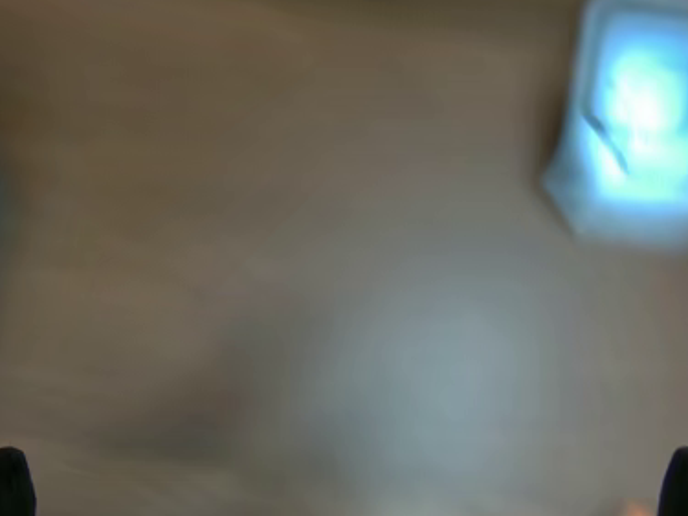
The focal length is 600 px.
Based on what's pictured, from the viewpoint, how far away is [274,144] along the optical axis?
0.48 metres

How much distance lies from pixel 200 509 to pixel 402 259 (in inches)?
8.93

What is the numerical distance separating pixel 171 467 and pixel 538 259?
0.31 m

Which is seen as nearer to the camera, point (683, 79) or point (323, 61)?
point (683, 79)

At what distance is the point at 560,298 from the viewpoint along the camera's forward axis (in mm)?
449

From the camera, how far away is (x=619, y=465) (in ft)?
1.36

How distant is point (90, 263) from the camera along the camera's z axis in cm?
44.4

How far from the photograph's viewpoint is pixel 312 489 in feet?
1.32

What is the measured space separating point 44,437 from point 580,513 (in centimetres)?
37.3

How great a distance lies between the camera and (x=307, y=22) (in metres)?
0.51

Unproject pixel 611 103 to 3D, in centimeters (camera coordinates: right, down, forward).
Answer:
(19.0, -10.9, 42.7)

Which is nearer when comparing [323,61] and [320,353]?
[320,353]

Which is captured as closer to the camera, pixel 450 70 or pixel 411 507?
pixel 411 507

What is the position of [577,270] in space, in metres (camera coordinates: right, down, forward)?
(0.177, 0.010, 0.455)

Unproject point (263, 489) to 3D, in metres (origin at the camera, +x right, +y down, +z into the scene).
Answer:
(-0.055, 0.158, 0.401)

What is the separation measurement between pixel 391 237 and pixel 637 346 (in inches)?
7.82

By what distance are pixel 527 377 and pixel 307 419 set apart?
16.1 cm

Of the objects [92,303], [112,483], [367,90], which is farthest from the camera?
[367,90]

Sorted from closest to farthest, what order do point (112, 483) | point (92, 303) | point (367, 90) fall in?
point (112, 483), point (92, 303), point (367, 90)

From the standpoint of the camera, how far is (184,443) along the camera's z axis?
16.07 inches

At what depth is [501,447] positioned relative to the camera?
1.362 feet

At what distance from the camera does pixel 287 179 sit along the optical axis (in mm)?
470

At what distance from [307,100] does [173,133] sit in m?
0.11
